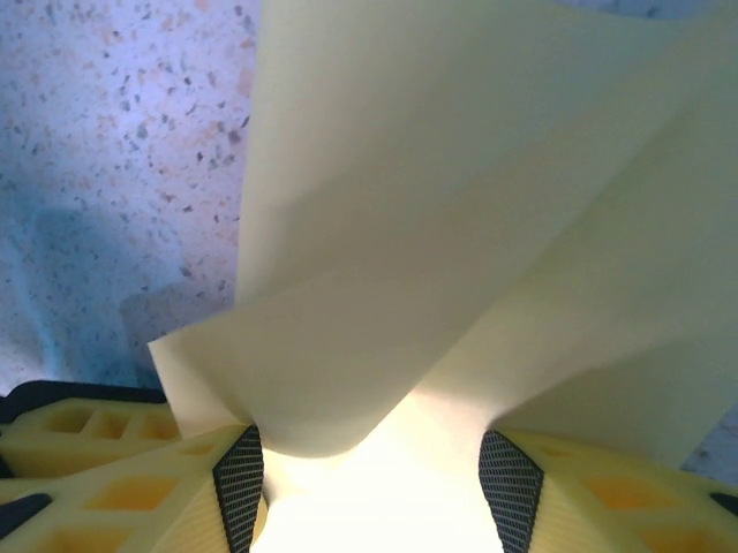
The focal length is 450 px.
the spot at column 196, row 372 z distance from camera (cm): 10
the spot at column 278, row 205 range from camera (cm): 9
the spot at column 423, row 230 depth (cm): 8
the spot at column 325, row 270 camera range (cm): 9
